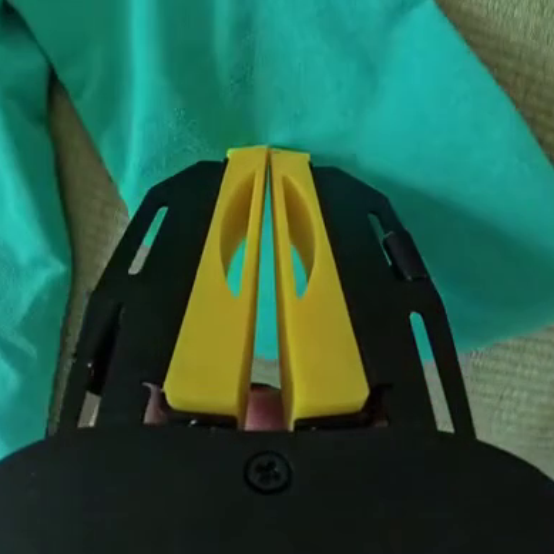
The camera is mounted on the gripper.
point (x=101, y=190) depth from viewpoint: 20.9cm.
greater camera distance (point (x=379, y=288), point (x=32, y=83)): Point (x=32, y=83).
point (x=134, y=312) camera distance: 7.6cm.
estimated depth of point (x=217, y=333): 7.5cm.
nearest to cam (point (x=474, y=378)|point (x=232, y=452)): Point (x=232, y=452).
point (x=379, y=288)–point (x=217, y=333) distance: 3.4cm.
